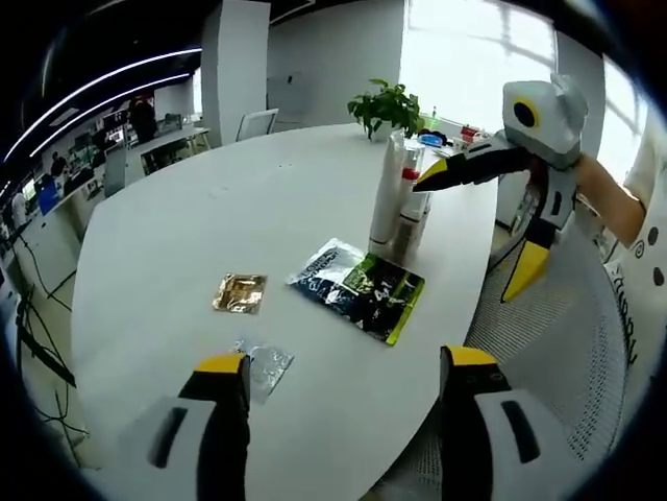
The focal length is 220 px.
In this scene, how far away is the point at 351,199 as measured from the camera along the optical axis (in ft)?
1.556

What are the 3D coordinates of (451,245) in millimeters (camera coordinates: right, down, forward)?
(208, -7, 366)

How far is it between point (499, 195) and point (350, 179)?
2093 millimetres

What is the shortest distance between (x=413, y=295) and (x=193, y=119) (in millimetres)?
5493

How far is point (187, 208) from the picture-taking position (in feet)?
1.406

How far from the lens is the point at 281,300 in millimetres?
262

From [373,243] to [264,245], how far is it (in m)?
0.171

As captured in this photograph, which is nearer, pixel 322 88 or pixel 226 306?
pixel 226 306

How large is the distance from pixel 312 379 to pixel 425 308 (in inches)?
6.48

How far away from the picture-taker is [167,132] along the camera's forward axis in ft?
7.526

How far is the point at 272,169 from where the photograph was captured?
23.91 inches

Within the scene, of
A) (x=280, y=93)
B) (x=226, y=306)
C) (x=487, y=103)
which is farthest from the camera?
(x=280, y=93)

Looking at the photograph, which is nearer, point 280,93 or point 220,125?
point 220,125

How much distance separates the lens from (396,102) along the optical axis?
82.6 centimetres

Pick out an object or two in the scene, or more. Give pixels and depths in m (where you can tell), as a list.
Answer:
- gold foil packet [241,292]: 0.265 m
- dark sachet [357,292]: 0.274 m
- tall white tube [384,194]: 0.262 m
- white table [188,209]: 0.424 m
- potted plant [388,106]: 0.838 m
- small clear packet [261,362]

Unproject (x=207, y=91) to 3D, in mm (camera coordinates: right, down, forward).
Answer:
(-1648, -1999, 1867)

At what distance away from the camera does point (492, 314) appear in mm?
242

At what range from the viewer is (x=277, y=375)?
188mm
